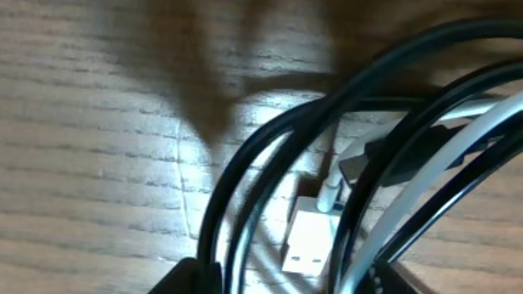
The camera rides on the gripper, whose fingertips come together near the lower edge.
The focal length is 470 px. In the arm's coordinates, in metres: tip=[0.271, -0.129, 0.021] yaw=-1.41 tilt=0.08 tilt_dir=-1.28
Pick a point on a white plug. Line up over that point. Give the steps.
White plug: at (311, 228)
Spot straight below the gripper: (273, 216)
Error right in the image ≈ 0.011 m
Error up in the image ≈ -0.009 m
Image right, in the arm's axes = (cos(yaw), sin(yaw)) = (cos(-1.41), sin(-1.41)) = (0.160, -0.987)
Image up, in the arm's axes = (-sin(yaw), cos(yaw)) = (0.987, 0.160)
Move = error right × image right + error up × image up = 0.011 × (0.160, -0.987) + (-0.009) × (0.987, 0.160) = (-0.007, -0.012) m
New position = tip + move = (0.271, -0.129) + (-0.007, -0.012) = (0.264, -0.141) m
Length of the move = √((-0.007)² + (-0.012)²) = 0.014 m
Lined up already (within 0.02 m)? 0.014 < 0.02, so yes
